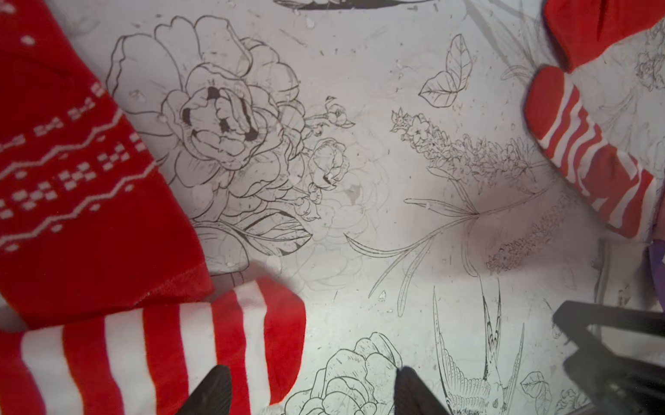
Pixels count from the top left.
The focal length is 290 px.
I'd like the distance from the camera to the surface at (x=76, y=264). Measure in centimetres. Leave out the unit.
12.7
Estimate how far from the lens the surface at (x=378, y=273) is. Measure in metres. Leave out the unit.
0.213
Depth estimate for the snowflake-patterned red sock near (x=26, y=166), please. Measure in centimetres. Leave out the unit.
11.9
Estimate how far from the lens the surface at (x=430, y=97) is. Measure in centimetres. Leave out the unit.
23.1
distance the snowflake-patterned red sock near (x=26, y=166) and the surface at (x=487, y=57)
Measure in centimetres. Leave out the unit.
31.8
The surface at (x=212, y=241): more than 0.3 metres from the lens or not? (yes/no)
No.
